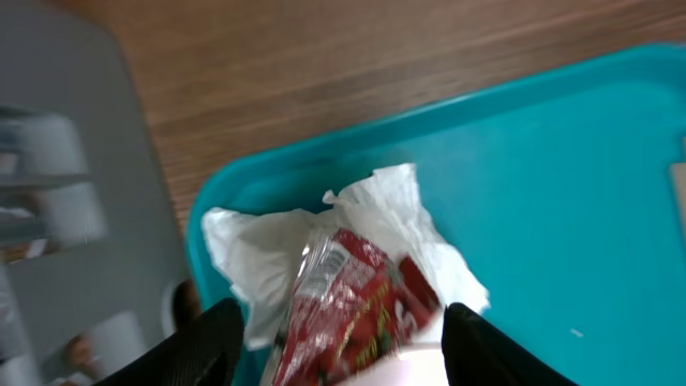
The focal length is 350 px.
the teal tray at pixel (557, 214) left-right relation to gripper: Right.
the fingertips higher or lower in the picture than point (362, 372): Higher.
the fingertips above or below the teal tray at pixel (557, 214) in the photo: Below.
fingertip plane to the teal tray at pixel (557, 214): 10cm.
